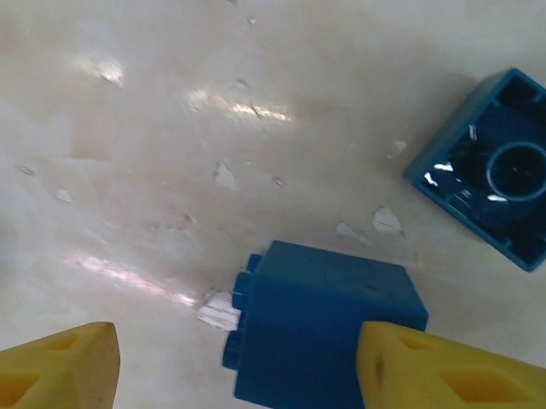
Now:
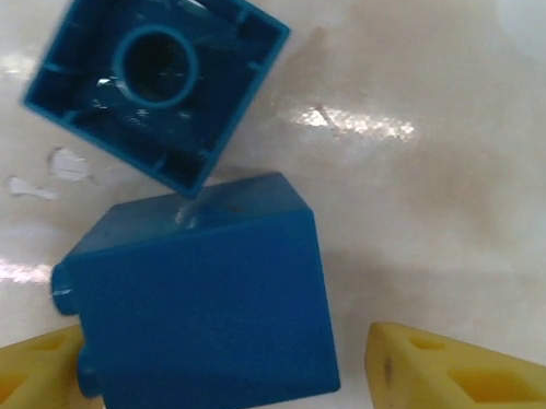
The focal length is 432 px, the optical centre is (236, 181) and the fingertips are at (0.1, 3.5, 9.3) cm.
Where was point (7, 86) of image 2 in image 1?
[355, 156]
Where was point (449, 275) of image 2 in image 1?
out of view
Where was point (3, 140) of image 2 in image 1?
[342, 194]
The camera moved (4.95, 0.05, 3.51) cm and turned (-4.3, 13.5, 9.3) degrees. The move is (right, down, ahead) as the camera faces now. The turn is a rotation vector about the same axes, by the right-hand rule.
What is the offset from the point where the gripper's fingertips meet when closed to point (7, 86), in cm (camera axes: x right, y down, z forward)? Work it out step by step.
Match in image 1: (355, 156)
Lens distortion: small
Corrected for the turn = (355, 156) rotated by (4.3, -13.5, -9.3) degrees = (243, 114)
Shift in x = 243 - 7 = 236 px
Pixels from centre = 243 - 236 = 7 px
Depth = (focal length * move right - pixels from centre * move ahead) / shift = (432 * 4.95 - 7 * 3.51) / 236 = (2138.4 - 24.57) / 236 = 2113.83 / 236 = 9.0 cm
Right of the camera = (x - centre x) * depth / focal length = (7 - 236) * 9.0 / 432 = -4.8 cm
Down from the camera = (y - centre y) * depth / focal length = (86 - 181) * 9.0 / 432 = -2.0 cm
Offset = (right, down, depth) - fingertips = (-4.8, -2.0, 9.0) - (0.1, 3.5, 9.3) = (-4.9, -5.5, -0.3) cm
If I closed now, would that point be between the fingertips? no
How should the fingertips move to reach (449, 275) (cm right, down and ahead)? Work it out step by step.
Match in image 1: out of view, so can't triangulate
Estimated depth ~ 10.0 cm
Right of the camera = (x - centre x) * depth / focal length = (449 - 236) * 10.0 / 432 = 4.9 cm
Down from the camera = (y - centre y) * depth / focal length = (275 - 181) * 10.0 / 432 = 2.2 cm
Offset = (right, down, depth) - fingertips = (4.9, 2.2, 10.0) - (0.1, 3.5, 9.3) = (4.8, -1.3, 0.7) cm
If I closed now, would that point be between the fingertips? maybe
